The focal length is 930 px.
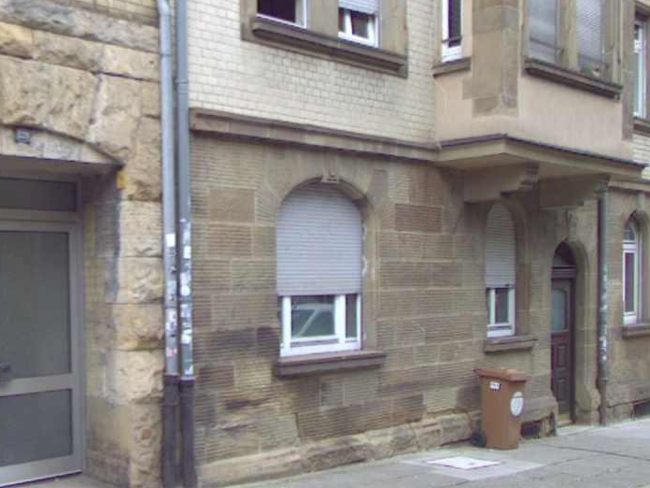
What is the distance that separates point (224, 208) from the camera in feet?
27.7

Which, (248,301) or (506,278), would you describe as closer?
(248,301)

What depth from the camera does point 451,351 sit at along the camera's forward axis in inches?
450

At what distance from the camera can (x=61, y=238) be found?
315 inches

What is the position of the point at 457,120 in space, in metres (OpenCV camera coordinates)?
(1.41, -1.32, 11.16)

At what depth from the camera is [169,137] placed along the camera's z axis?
26.0ft

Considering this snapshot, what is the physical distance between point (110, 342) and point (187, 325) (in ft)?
2.22

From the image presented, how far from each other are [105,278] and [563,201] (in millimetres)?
7330

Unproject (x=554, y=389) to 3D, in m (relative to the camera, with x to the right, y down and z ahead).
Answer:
(2.99, 1.92, 13.42)

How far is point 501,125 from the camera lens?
10857mm

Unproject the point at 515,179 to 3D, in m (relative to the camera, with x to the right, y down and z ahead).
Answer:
(2.08, -0.68, 11.46)

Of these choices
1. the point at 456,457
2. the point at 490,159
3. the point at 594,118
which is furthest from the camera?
the point at 594,118

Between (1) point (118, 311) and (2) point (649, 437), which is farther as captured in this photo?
(2) point (649, 437)

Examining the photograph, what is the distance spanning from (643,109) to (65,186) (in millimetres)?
11206

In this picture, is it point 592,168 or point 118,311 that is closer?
point 118,311

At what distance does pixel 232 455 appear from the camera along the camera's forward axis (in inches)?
329

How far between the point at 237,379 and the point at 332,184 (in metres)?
2.45

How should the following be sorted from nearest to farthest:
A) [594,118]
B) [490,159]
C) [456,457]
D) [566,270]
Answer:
1. [456,457]
2. [490,159]
3. [594,118]
4. [566,270]

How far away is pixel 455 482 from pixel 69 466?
3.56 m

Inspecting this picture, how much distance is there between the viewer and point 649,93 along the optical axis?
16.7m

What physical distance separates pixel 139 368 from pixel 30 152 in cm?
199

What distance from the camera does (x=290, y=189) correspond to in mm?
9436

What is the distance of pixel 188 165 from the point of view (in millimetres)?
8024
